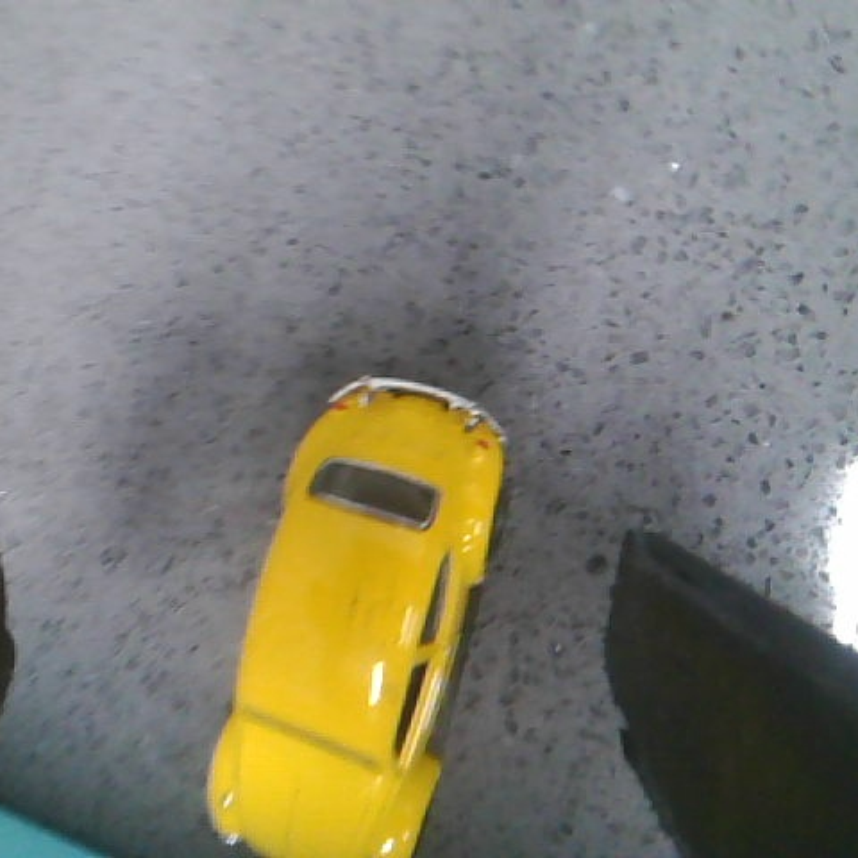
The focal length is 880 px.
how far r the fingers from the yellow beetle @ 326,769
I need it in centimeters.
6.5 centimeters.
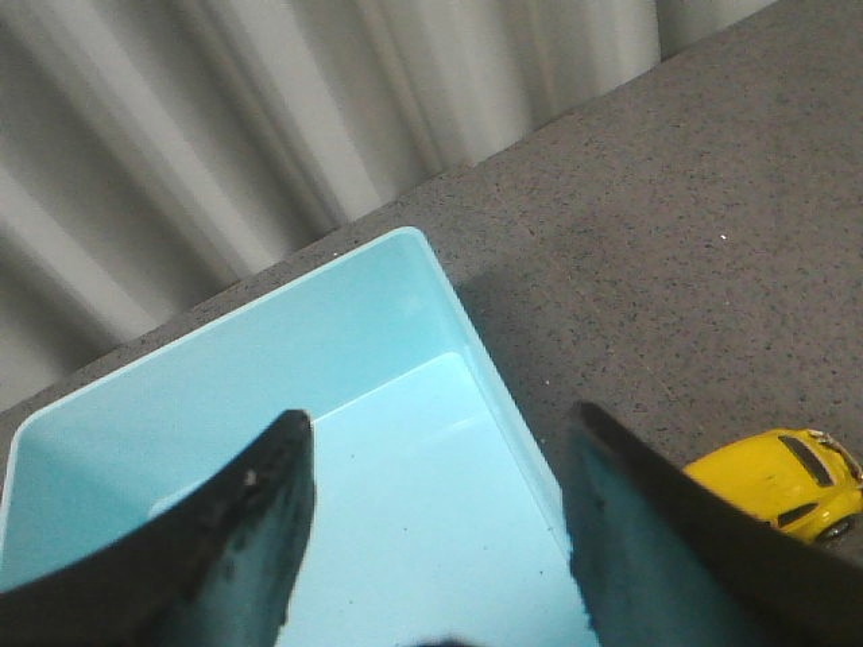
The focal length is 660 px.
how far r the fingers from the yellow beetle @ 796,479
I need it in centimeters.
21.1 centimeters.
